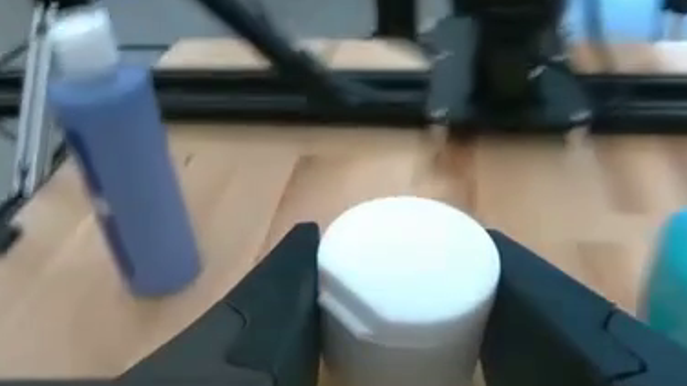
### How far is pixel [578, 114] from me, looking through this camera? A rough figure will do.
45 cm

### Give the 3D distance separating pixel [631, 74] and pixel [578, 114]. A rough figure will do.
9 cm

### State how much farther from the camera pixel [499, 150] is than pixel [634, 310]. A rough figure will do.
13 cm

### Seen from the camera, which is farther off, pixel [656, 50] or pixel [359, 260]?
pixel [656, 50]

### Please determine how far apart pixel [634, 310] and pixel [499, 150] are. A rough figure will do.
17 cm

